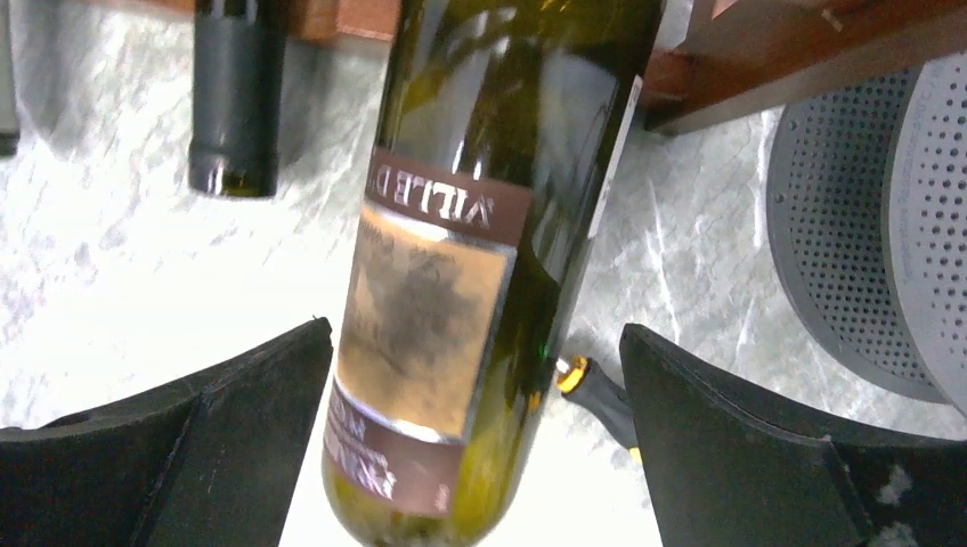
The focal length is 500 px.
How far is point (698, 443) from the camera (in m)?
0.093
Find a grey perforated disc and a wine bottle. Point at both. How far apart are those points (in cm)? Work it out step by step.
Grey perforated disc: pixel (925, 233), depth ≈ 14.9 cm
Wine bottle: pixel (512, 90), depth ≈ 11.8 cm
Offset in the image plane ≈ 13.1 cm
Depth offset = 14.9 − 11.8 = 3.1 cm
Straight-line distance = √(offset in the image plane² + depth offset²) = √(13.1² + 3.1²) = 13.5 cm
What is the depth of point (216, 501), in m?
0.089
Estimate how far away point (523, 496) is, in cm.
23.1
